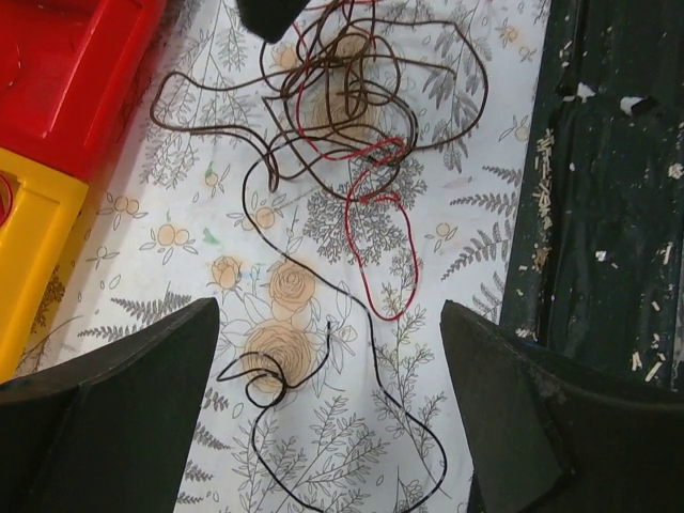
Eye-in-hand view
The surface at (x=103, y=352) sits 9 centimetres from the camera.
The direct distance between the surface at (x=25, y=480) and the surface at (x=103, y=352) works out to 4 centimetres.
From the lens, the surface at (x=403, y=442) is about 22 centimetres away.
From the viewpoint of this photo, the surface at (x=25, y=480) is 6 centimetres away.
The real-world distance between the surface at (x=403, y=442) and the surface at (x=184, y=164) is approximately 20 centimetres.
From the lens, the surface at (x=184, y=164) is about 26 centimetres away.
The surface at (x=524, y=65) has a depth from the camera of 25 centimetres.
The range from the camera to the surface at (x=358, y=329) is 23 centimetres.
